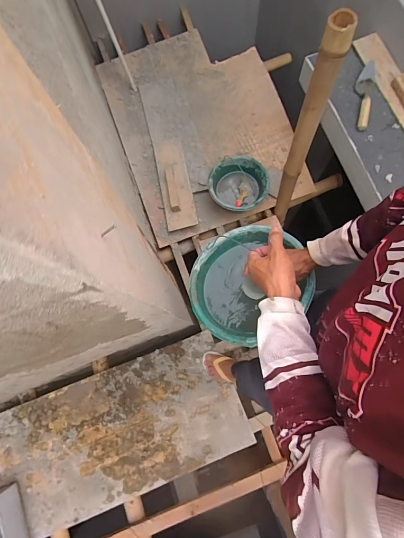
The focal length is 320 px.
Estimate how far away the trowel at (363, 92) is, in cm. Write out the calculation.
Endpoints: (370, 60), (359, 131)
Physical size ≈ 27.5 cm
Apparent size = √((370 − 359)² + (131 − 60)²) = 72 px
Distance = focal length × physical size / apparent size = 320 × 27.5 / 72 = 122.2 cm
